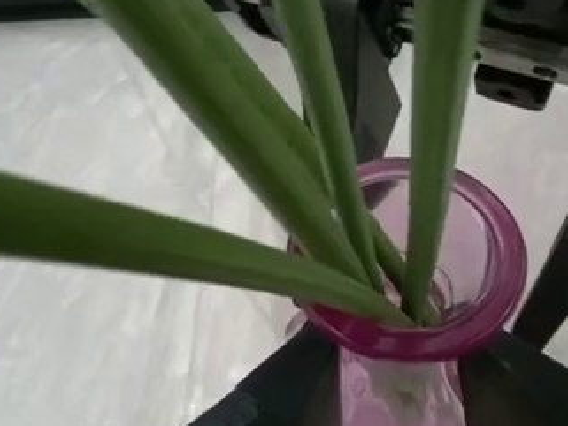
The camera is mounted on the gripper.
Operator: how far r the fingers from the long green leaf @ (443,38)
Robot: 0.064m
